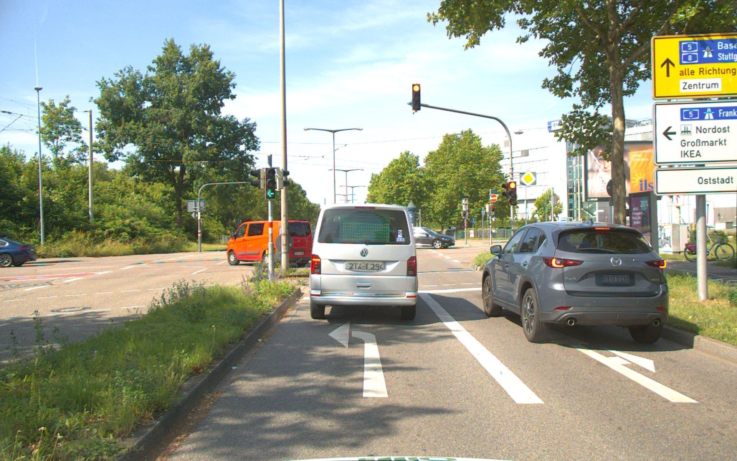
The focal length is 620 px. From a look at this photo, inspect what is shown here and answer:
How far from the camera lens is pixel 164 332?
7.75 meters

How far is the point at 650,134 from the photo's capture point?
39.3 ft

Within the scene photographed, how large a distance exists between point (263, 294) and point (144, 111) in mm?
59614

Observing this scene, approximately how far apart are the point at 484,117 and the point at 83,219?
34.0m

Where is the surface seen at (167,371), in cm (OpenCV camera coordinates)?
(-171, 114, 513)

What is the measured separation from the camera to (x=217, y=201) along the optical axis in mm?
69386

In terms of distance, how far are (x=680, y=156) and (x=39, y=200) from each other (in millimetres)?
41134

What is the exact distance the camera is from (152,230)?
5082 centimetres

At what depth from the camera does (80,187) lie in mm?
54537

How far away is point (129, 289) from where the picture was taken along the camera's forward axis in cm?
1824

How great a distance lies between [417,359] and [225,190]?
6017cm

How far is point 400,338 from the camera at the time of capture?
906cm

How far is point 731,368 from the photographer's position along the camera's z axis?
710 centimetres

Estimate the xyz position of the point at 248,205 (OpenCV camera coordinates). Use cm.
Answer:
(-1605, -258, 7921)

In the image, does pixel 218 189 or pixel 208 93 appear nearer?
pixel 218 189

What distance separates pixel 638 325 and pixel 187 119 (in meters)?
61.7

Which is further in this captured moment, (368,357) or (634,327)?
(634,327)

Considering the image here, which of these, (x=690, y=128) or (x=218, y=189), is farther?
(x=218, y=189)

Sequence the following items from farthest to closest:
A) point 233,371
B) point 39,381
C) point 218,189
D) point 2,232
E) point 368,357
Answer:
1. point 218,189
2. point 2,232
3. point 368,357
4. point 233,371
5. point 39,381

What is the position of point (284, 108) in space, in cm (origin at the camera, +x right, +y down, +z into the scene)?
(-291, -364, 2002)

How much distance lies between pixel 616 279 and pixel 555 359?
1336mm

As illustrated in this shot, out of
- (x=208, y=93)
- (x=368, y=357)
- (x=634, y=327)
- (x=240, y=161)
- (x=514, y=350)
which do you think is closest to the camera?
(x=368, y=357)

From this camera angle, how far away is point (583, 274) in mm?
8048
